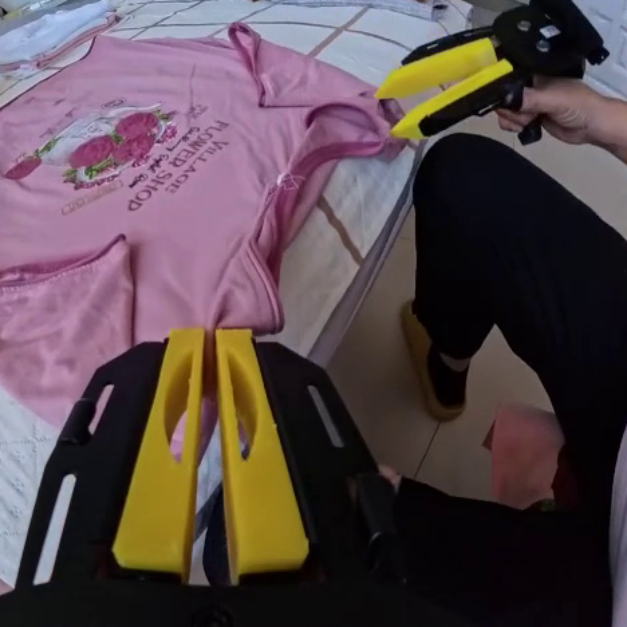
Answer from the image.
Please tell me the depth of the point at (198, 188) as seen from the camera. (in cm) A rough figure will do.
29

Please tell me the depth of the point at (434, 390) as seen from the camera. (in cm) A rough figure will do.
82

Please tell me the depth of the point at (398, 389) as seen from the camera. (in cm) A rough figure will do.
87

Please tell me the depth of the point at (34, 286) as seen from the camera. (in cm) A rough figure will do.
23

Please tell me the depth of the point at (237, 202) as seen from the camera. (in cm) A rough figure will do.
29

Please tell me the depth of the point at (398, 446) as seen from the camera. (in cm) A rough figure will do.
80

